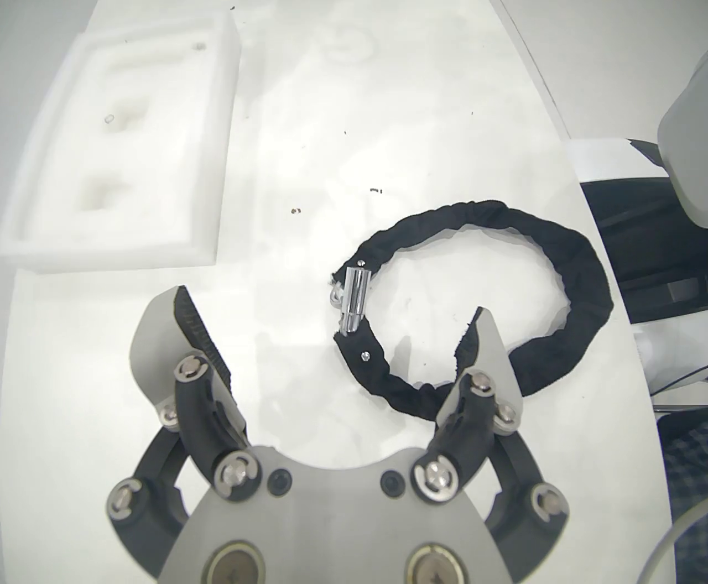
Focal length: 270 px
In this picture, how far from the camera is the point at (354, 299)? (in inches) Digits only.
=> 7.7
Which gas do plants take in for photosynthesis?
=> Carbon dioxide
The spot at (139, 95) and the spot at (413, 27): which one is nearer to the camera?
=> spot at (139, 95)
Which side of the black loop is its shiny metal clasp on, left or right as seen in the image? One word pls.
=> Left
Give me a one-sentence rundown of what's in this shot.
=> A two-fingered gripper is over a white table holding a black fabric-covered loop with a metal clasp and a white foam block with recesses.
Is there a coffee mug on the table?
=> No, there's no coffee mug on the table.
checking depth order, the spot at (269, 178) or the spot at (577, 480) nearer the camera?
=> spot at (577, 480)
